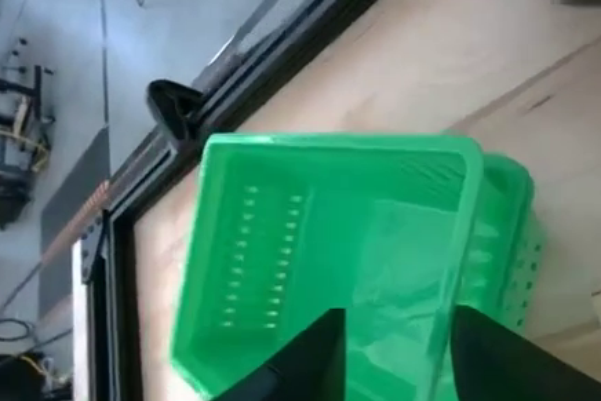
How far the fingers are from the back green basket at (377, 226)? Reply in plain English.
Right now, the back green basket at (377, 226) is 123 mm from the gripper tips.
